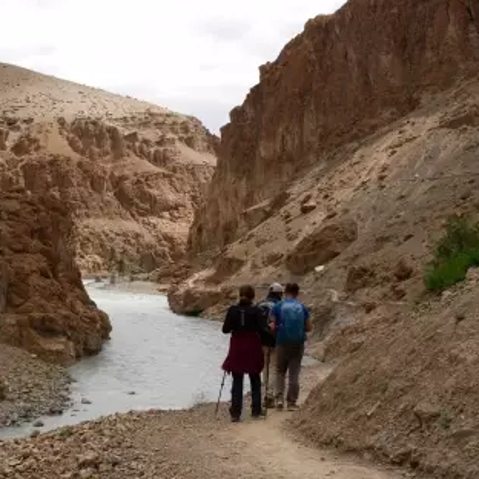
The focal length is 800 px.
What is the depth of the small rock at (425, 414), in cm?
706.6
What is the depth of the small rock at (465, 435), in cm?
653.9
